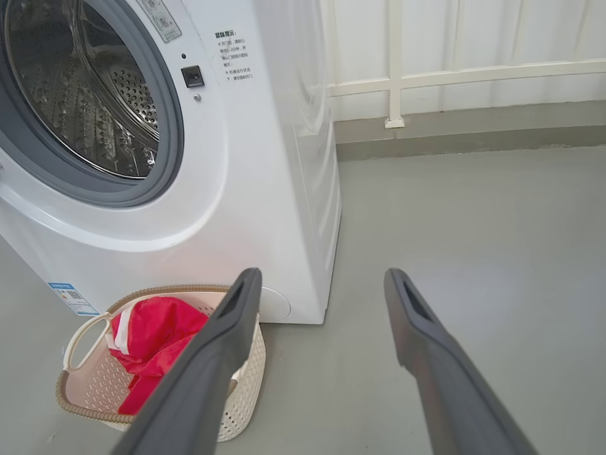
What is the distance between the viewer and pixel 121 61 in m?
0.766

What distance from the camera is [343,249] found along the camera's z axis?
843mm

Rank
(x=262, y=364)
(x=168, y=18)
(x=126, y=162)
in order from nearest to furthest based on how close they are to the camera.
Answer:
1. (x=168, y=18)
2. (x=262, y=364)
3. (x=126, y=162)

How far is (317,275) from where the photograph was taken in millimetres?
575

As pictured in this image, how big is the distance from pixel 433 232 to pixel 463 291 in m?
0.214

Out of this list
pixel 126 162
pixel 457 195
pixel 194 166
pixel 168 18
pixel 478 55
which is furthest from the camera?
pixel 478 55

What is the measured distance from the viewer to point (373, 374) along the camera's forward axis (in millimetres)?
540

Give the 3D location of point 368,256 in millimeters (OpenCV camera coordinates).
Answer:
(168, 75, 800)

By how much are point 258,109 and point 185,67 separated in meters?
0.101

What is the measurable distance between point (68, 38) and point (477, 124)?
4.271 feet

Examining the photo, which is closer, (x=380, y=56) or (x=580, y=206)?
(x=580, y=206)

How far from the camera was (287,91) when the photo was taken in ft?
1.377

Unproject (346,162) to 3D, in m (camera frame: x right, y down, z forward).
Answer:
(0.172, -0.262, 1.279)

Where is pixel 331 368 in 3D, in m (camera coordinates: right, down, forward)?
(0.052, 0.267, 0.564)

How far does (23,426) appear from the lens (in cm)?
56.9

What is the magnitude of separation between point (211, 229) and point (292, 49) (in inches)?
11.29

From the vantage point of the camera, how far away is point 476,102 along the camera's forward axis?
136.7 cm

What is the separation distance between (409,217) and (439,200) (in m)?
0.131

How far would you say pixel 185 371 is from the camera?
0.219 ft

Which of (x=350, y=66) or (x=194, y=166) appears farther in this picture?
(x=350, y=66)

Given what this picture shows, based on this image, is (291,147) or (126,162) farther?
(126,162)

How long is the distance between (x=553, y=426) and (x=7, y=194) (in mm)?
983

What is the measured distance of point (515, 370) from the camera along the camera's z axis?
0.501 m
